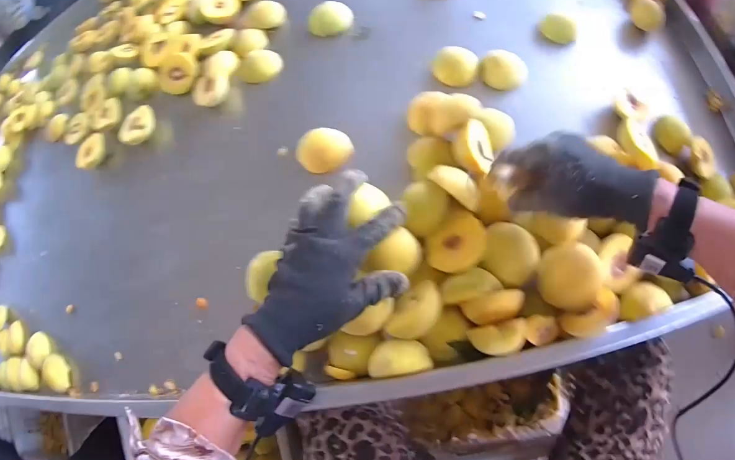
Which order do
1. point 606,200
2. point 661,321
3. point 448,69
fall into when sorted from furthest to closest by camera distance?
point 448,69 → point 661,321 → point 606,200

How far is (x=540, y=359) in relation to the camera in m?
0.333

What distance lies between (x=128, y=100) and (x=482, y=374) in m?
0.693

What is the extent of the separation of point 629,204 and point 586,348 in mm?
161

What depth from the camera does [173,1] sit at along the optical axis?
0.610 meters

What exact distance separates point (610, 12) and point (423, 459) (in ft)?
2.655

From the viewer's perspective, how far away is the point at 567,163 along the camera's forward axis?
28.6 centimetres

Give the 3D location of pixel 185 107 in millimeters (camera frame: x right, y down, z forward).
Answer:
(-301, -201, 552)

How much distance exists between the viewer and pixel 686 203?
23.3 cm

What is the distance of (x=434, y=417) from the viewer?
61.0 centimetres

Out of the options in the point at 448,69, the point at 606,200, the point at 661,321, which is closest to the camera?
the point at 606,200

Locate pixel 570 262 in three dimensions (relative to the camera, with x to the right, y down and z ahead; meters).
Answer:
(0.197, 0.030, 0.335)

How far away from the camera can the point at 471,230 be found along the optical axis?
37.9 centimetres

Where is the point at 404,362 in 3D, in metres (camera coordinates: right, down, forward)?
(0.034, 0.125, 0.347)

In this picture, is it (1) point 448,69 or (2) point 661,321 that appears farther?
(1) point 448,69

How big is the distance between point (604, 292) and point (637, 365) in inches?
6.86

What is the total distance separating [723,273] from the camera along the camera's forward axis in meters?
0.198

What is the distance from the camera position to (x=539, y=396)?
600 millimetres

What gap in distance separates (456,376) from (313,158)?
307 mm

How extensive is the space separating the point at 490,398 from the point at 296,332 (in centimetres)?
45.8

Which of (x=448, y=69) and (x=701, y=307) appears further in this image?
(x=448, y=69)

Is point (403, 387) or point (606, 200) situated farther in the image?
point (403, 387)

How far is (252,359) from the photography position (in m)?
0.281
